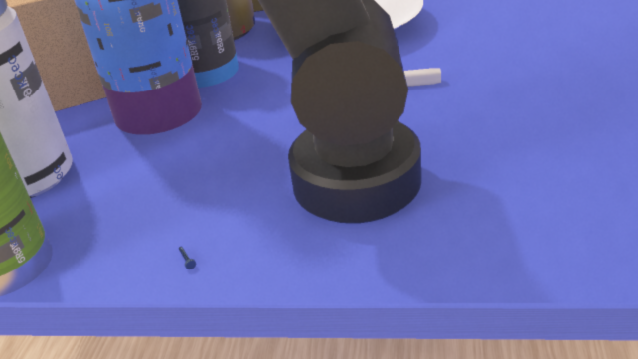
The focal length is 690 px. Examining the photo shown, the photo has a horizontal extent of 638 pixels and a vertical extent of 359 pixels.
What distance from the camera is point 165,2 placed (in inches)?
20.99

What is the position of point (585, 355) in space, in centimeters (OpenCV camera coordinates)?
(45.1, 29.7, 115.2)

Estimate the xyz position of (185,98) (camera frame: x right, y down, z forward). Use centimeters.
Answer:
(-11.1, -6.7, 57.7)

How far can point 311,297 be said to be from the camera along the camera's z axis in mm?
404

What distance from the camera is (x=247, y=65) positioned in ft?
2.180

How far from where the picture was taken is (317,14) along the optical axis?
0.387 m

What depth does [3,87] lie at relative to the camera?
0.468 m

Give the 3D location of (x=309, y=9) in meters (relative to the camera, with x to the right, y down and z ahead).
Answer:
(-0.005, -0.094, 0.385)

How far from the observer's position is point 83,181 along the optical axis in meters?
0.530

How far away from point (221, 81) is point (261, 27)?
12.1 centimetres

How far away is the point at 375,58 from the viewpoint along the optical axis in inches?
15.37

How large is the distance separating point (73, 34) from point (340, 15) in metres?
0.306

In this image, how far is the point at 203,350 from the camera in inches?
49.35

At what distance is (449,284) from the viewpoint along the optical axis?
1.314ft
